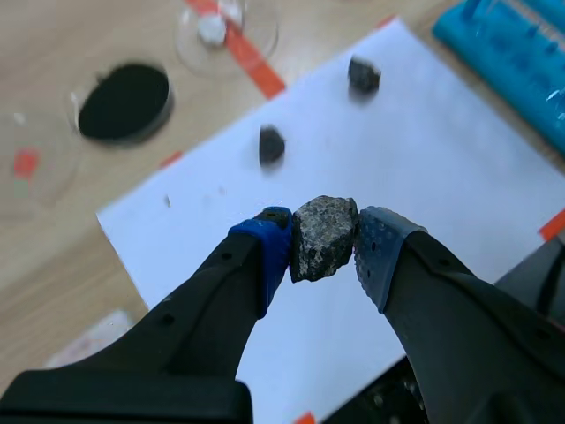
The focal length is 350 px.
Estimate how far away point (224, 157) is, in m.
0.264
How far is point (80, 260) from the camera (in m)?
0.248
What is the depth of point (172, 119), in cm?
27.6
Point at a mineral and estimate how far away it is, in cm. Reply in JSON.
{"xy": [322, 236], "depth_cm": 13.2}
